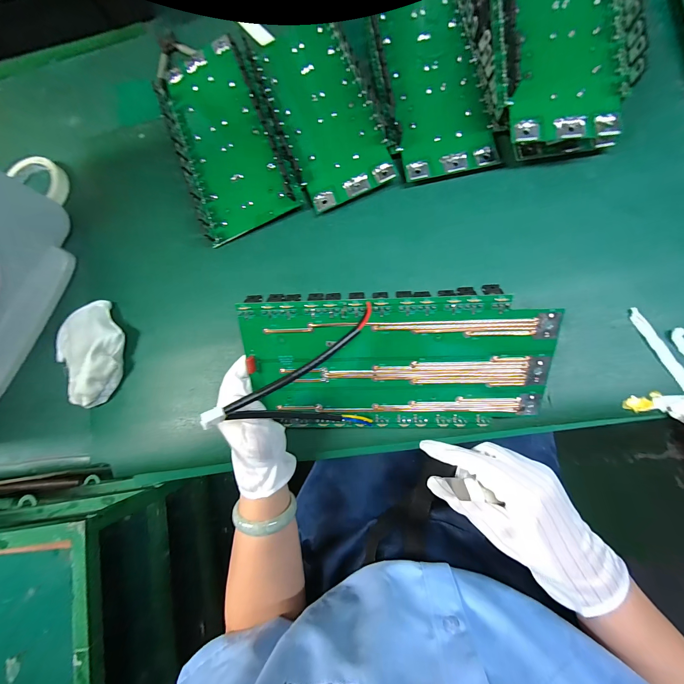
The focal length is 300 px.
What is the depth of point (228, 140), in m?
0.388
